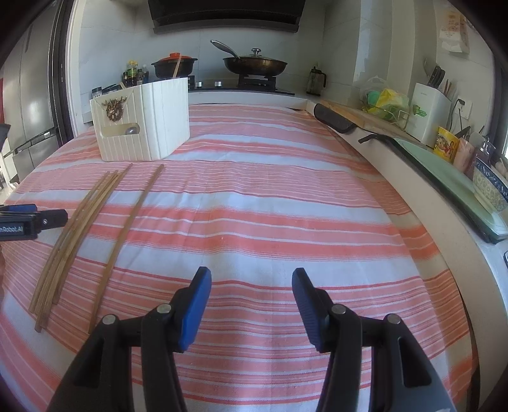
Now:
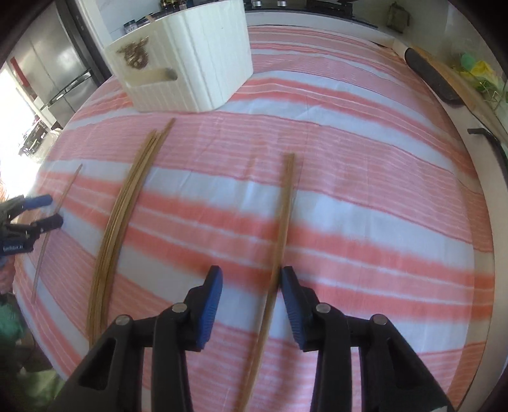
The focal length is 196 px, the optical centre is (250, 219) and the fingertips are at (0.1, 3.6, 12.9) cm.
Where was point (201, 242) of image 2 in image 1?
[149, 226]
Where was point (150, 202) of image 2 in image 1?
[110, 210]
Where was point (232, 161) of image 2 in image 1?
[173, 184]
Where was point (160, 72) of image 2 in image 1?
[128, 126]
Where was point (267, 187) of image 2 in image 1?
[196, 194]
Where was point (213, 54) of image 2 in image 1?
[165, 116]
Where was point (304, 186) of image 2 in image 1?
[221, 190]
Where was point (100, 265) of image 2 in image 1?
[62, 251]
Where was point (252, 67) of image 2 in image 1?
[189, 133]
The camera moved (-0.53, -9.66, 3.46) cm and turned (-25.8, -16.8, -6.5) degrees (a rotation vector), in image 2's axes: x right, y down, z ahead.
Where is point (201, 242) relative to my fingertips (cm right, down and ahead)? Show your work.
Match in image 1: (149, 226)
Lens distortion: small
With the camera's turn undone = (149, 226) rotated by (25.8, 16.8, 6.5) degrees = (213, 128)
Disparity in y = 128 - 242 = -114 px
Pixels from centre = 128 - 219 = -91 px
Depth = (focal length * move down - pixels from centre * move ahead) / disparity = (196 * (-9.66) - (-91) * 3.46) / (-114) = (-1893.36 - (-314.86)) / (-114) = -1578.5 / (-114) = 13.8 cm
Right of the camera = (x - centre x) * depth / focal length = (201 - 250) * 13.8 / 196 = -3.5 cm
Down from the camera = (y - centre y) * depth / focal length = (242 - 219) * 13.8 / 196 = 1.6 cm
From the fingertips = (right, down, depth) - fingertips = (-3.5, 1.6, 13.8) - (0.1, 3.6, 12.9) = (-3.6, -2.0, 0.9) cm
Between the fingers? maybe
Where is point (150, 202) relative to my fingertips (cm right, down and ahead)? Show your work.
Match in image 1: (110, 210)
Lens distortion: large, but it has little effect on this depth
With the camera's turn undone = (110, 210) rotated by (25.8, 16.8, 6.5) degrees = (178, 108)
Disparity in y = 108 - 202 = -94 px
Pixels from centre = 108 - 219 = -111 px
Depth = (focal length * move down - pixels from centre * move ahead) / disparity = (196 * (-9.66) - (-111) * 3.46) / (-94) = (-1893.36 - (-384.06)) / (-94) = -1509.3 / (-94) = 16.1 cm
Right of the camera: about -9.2 cm
Down from the camera: about -1.5 cm
From the fingertips = (right, down, depth) - fingertips = (-9.2, -1.5, 16.1) - (0.1, 3.6, 12.9) = (-9.3, -5.1, 3.2) cm
Between the fingers? no
